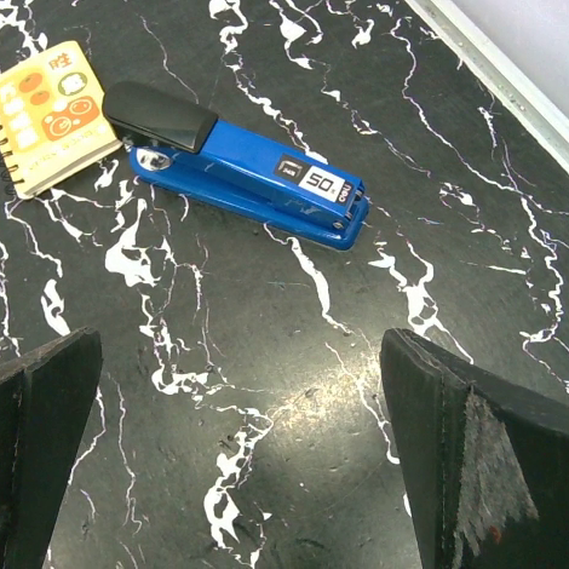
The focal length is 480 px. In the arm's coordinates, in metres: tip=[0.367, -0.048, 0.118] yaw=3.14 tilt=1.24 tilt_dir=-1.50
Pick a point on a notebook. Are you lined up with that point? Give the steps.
Notebook: pixel (47, 115)
Spot straight below the gripper: (290, 384)
Gap right in the picture ≈ -0.156 m
Gap up in the picture ≈ 0.182 m
Picture right, in the arm's axes = (cos(yaw), sin(yaw)) = (cos(3.14), sin(3.14)) = (-1.000, 0.002)
Picture up, in the arm's axes = (-sin(yaw), cos(yaw)) = (-0.002, -1.000)
Move = gap right × picture right + gap up × picture up = -0.156 × (-1.000, 0.002) + 0.182 × (-0.002, -1.000) = (0.156, -0.182) m
New position = tip + move = (0.367, -0.048) + (0.156, -0.182) = (0.523, -0.230) m
Distance to move = √(0.156² + (-0.182)²) = 0.240 m
Lined up (within 0.02 m)? 0.240 ≥ 0.02, so no
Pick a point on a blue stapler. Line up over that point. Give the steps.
Blue stapler: pixel (241, 170)
Spot straight below the gripper: (290, 384)
Gap right in the picture ≈ -0.014 m
Gap up in the picture ≈ 0.100 m
Picture right, in the arm's axes = (cos(yaw), sin(yaw)) = (cos(3.14), sin(3.14)) = (-1.000, 0.002)
Picture up, in the arm's axes = (-sin(yaw), cos(yaw)) = (-0.002, -1.000)
Move = gap right × picture right + gap up × picture up = -0.014 × (-1.000, 0.002) + 0.100 × (-0.002, -1.000) = (0.014, -0.100) m
New position = tip + move = (0.367, -0.048) + (0.014, -0.100) = (0.381, -0.148) m
Distance to move = √(0.014² + (-0.100)²) = 0.101 m
Lined up already (within 0.02 m)? 0.101 ≥ 0.02, so no
